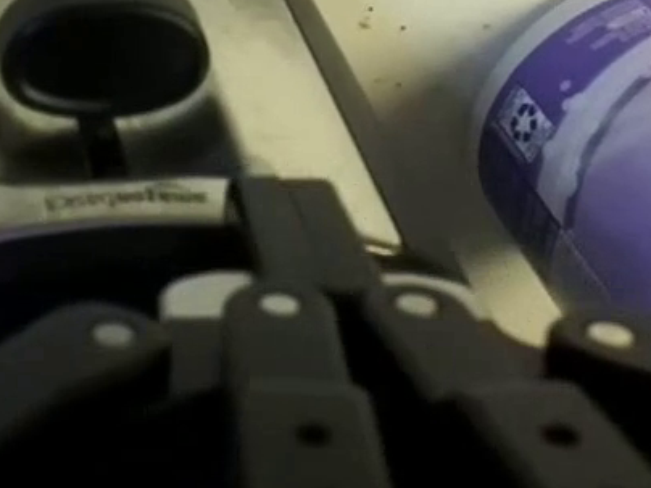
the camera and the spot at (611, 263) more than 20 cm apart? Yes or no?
Yes.

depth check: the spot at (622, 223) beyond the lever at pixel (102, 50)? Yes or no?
Yes.

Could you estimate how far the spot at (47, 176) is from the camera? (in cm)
Approx. 19.5 cm.

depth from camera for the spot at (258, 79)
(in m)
Approx. 0.228 m.

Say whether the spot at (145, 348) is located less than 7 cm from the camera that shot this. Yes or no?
No.

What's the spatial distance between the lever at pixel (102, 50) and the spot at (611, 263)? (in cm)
Approx. 19.8 cm.

